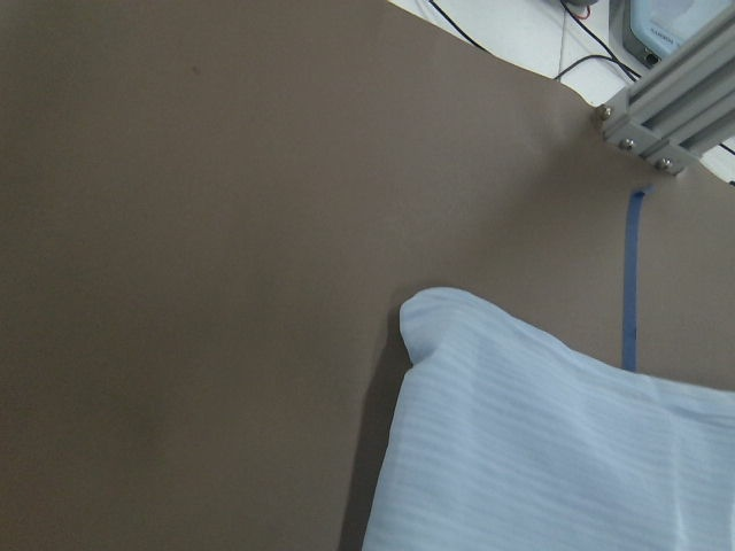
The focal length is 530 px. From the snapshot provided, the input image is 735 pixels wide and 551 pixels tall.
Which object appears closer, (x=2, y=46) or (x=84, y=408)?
(x=84, y=408)

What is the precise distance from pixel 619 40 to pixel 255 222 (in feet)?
1.81

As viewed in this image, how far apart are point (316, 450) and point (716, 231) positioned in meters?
0.33

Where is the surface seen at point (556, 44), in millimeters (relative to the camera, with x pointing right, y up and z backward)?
(199, 248, -564)

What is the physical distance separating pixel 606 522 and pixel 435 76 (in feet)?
0.87

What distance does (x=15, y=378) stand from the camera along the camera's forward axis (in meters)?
0.19

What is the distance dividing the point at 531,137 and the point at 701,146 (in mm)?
116

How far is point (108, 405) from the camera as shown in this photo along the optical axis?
0.657 ft

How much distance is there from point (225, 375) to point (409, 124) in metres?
0.18

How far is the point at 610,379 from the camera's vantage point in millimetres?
293

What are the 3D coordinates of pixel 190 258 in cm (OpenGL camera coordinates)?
(-7.7, 0.9, -23.2)

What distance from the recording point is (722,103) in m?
0.32

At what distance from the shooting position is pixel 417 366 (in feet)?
0.82

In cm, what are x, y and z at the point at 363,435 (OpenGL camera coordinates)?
(-0.2, -6.8, -23.2)

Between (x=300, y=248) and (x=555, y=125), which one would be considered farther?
(x=555, y=125)

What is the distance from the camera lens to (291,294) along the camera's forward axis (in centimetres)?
24.3

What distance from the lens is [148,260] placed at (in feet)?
0.74

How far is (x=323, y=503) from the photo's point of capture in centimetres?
21.6

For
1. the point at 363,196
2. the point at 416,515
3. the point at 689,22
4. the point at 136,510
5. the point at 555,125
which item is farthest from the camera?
the point at 689,22

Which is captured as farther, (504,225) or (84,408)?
(504,225)

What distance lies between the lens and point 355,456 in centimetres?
22.8

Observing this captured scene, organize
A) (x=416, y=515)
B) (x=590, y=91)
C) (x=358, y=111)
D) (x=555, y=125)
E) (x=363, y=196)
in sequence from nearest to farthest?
(x=416, y=515)
(x=363, y=196)
(x=358, y=111)
(x=555, y=125)
(x=590, y=91)

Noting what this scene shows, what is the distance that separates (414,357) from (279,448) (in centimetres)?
7.6
